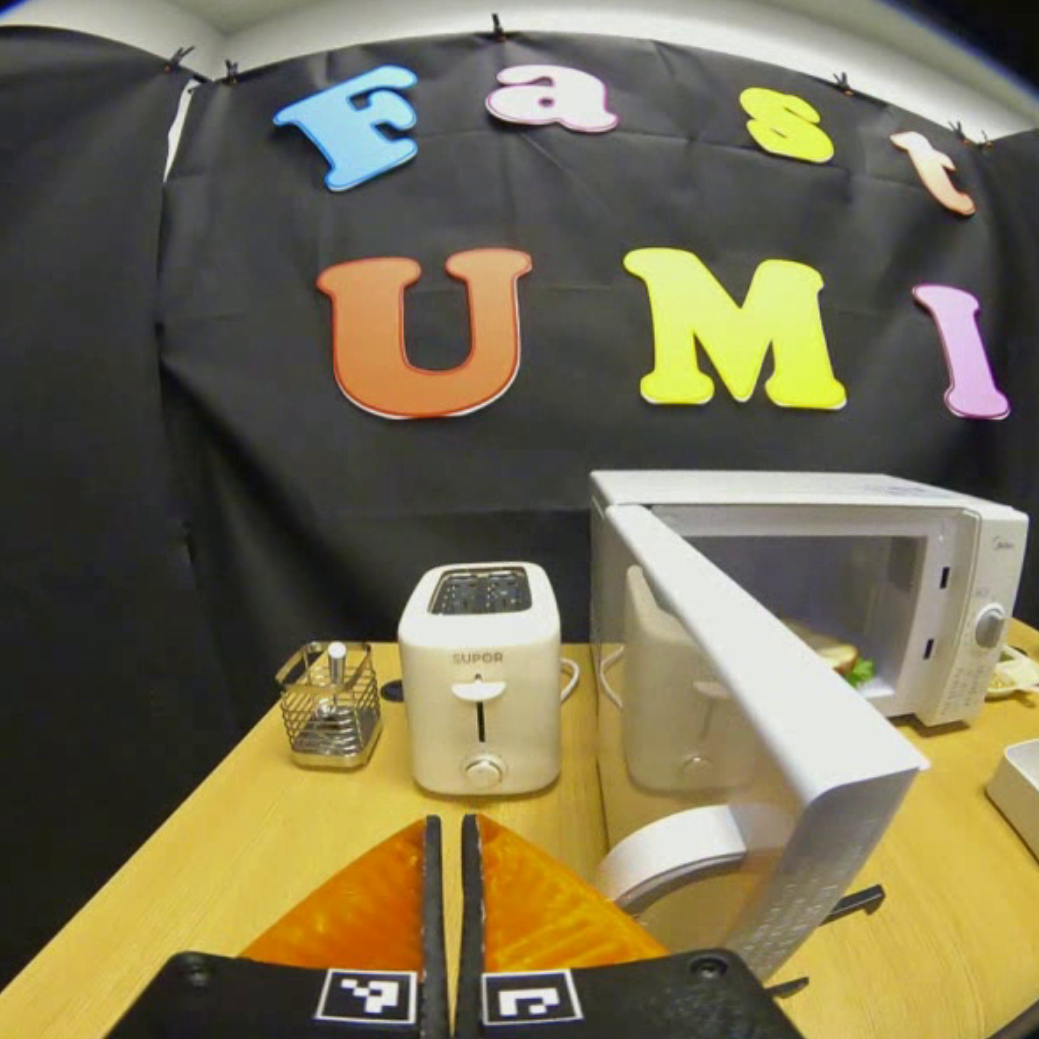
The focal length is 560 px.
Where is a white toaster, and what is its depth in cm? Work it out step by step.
Position in the image: (478, 630)
Opposite edges: (404, 683), (560, 675)
Span in pixels = √((560 - 404)² + (683 - 675)²) = 156 px
True span ≈ 10.7 cm
Depth = focal length × true span / span in pixels = 560 × 10.7 / 156 = 38.4 cm
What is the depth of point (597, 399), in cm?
72.2
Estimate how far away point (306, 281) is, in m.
0.67
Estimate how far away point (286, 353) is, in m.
0.69
